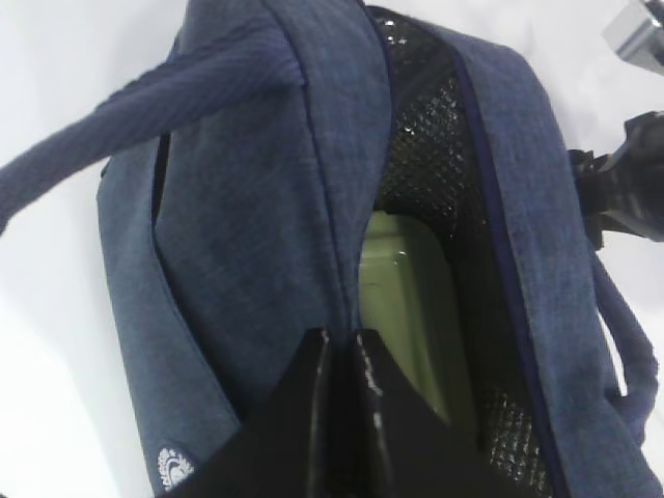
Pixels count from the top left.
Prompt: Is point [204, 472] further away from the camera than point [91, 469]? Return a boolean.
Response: False

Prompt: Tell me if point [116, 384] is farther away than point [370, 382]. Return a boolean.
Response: True

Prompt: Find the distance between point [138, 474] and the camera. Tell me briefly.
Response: Somewhere near 21.3 centimetres.

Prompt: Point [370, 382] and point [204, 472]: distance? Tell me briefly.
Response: I get 3.5 centimetres.

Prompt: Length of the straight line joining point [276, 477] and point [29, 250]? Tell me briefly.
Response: It comes to 18.3 centimetres.

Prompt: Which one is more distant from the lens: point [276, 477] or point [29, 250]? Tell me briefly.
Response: point [29, 250]

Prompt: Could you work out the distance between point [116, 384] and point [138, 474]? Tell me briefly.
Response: They're about 3.8 centimetres apart.

